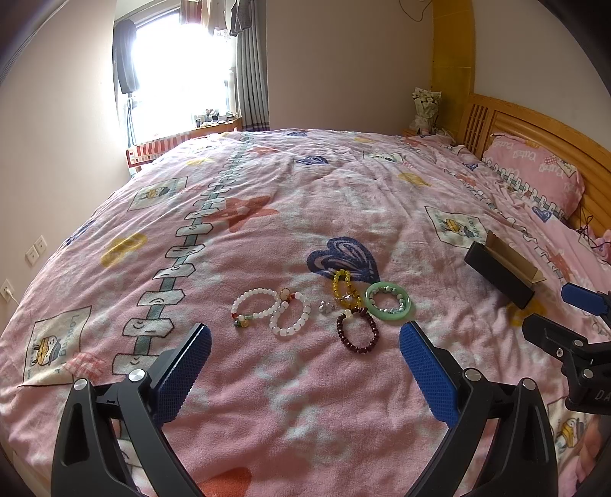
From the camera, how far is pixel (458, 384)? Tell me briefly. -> The camera is 6.2 centimetres from pixel (458, 384).
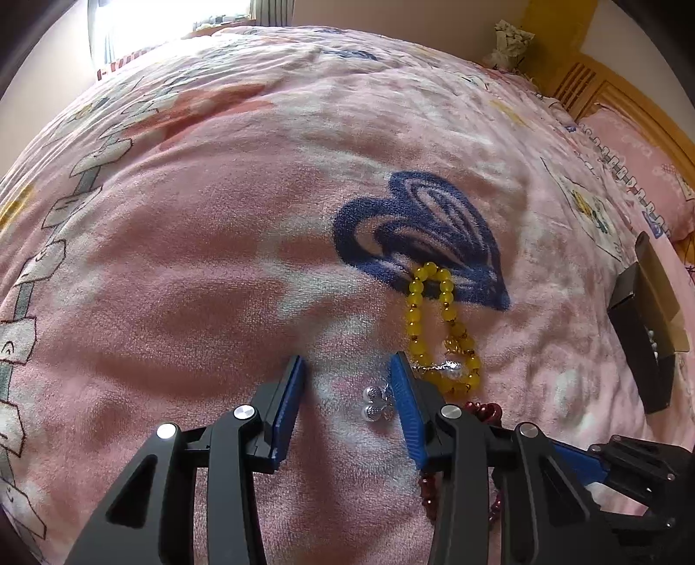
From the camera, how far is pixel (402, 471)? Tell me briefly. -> The camera is 9.7 centimetres from pixel (402, 471).
